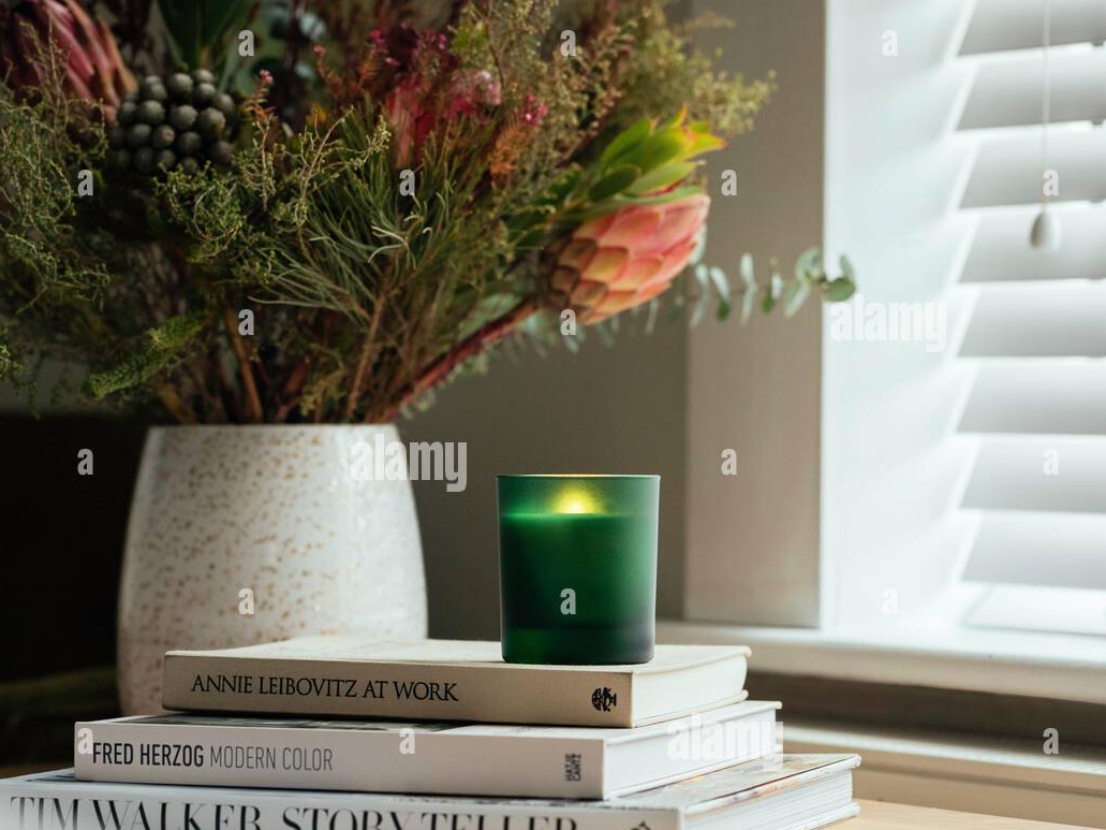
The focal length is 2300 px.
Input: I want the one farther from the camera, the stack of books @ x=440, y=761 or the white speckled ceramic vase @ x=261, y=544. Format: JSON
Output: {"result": "white speckled ceramic vase"}
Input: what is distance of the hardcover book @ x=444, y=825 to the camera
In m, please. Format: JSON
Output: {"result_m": 1.07}
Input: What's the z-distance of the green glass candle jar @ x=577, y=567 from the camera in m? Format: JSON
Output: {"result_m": 1.14}
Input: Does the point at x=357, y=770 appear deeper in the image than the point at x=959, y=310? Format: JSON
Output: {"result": false}
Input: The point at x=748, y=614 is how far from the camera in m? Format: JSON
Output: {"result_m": 1.43}
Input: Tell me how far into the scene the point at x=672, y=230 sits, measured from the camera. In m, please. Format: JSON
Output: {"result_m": 1.27}
